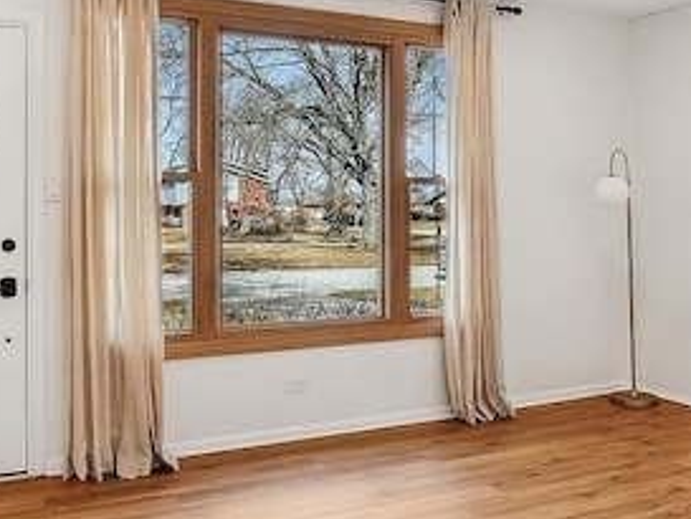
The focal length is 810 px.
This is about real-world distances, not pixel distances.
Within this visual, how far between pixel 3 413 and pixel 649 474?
310 cm

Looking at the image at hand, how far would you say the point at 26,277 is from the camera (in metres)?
3.83

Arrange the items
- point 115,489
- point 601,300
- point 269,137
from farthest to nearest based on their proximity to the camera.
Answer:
1. point 601,300
2. point 269,137
3. point 115,489

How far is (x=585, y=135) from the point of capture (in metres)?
5.54

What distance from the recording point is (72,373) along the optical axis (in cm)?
387

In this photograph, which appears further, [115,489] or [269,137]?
[269,137]

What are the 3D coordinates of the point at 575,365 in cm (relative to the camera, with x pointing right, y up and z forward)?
(156, -72, 558)

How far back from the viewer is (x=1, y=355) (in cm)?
380

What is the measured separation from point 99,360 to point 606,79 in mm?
3874

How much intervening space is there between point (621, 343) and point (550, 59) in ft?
6.69

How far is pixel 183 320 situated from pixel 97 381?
0.64m

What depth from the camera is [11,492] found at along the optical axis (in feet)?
12.1

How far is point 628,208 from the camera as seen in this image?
5.71 meters

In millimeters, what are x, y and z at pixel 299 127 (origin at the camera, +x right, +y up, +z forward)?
(-271, 773, 4688)

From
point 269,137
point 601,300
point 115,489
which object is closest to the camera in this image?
point 115,489

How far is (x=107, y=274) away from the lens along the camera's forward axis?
3.91 meters

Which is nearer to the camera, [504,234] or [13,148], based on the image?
[13,148]

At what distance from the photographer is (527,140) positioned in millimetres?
5292

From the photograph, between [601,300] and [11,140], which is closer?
[11,140]

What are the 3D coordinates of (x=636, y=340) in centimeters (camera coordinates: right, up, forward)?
(204, -56, 577)

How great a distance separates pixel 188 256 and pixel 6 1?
1555 millimetres

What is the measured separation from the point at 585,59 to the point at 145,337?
11.5 ft

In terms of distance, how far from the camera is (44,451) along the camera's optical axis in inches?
154
